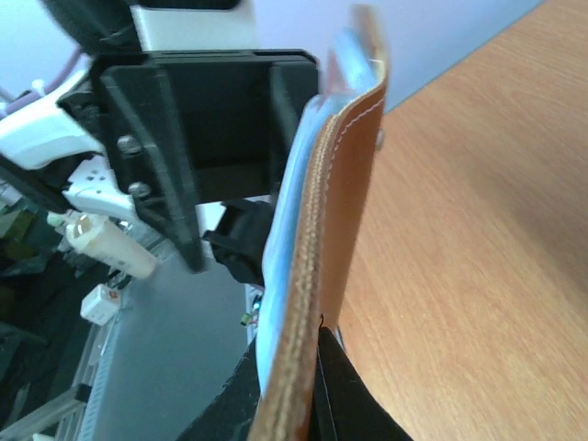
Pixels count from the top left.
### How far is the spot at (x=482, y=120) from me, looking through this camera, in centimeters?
Approximately 48 centimeters.

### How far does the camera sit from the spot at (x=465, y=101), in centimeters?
Estimated at 53 centimeters.

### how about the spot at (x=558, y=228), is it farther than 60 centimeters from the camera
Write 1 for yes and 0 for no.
0

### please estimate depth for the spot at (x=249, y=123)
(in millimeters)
Roughly 162 millimeters.

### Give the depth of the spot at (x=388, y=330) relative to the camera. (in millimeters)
Its depth is about 387 millimeters.

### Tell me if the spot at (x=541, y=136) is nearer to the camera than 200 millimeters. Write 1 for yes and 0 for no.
0

